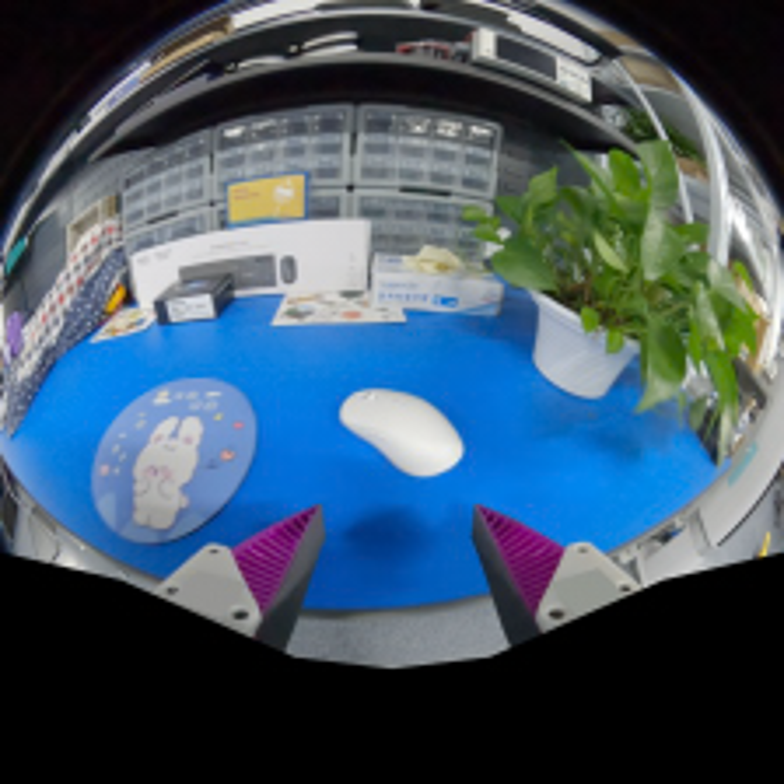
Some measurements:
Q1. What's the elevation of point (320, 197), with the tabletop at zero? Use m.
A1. about 0.180 m

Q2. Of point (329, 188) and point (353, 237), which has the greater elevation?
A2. point (329, 188)

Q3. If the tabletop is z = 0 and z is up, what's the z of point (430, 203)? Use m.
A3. about 0.174 m

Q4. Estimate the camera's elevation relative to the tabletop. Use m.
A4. about 0.212 m

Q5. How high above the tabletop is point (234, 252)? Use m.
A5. about 0.095 m

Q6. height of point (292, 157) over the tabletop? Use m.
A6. about 0.270 m

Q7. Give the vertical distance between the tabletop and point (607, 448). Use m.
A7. about 0.000 m

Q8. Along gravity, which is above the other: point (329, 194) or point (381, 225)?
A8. point (329, 194)

